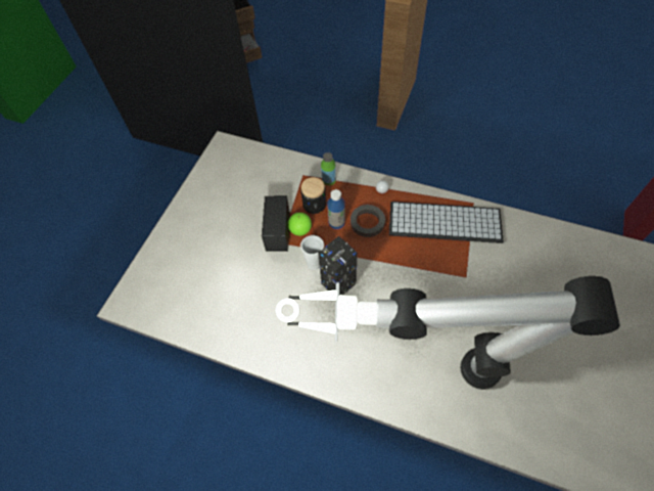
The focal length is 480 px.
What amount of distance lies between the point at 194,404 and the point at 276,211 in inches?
42.42

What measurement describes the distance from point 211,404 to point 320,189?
3.745 ft

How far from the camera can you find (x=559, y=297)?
938mm

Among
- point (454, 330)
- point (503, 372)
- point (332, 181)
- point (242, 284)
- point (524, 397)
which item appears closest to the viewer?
point (503, 372)

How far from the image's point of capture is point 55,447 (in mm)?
2030

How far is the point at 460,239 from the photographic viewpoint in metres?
1.535

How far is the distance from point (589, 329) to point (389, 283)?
0.630 metres

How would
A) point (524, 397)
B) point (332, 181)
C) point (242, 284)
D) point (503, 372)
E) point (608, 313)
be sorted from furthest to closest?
point (332, 181) > point (242, 284) > point (524, 397) > point (503, 372) > point (608, 313)

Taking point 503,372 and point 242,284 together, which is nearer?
point 503,372

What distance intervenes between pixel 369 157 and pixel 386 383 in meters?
1.727

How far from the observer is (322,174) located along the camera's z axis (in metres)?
1.639

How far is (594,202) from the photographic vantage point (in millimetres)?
2580

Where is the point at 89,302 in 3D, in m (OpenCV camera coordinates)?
(-1.168, 0.279, 2.376)

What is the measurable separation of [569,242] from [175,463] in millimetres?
1716

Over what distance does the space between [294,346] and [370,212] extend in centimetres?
51.2

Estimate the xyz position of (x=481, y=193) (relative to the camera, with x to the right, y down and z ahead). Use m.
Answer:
(0.843, -0.281, 2.633)

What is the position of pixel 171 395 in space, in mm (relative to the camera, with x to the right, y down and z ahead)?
(-685, 658, 2126)

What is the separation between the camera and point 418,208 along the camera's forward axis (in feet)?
5.222

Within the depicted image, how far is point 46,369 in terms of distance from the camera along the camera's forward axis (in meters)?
2.206

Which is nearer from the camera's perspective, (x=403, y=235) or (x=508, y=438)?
(x=508, y=438)

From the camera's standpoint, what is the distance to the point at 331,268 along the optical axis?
1309 mm

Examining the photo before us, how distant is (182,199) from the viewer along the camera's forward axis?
1.665m
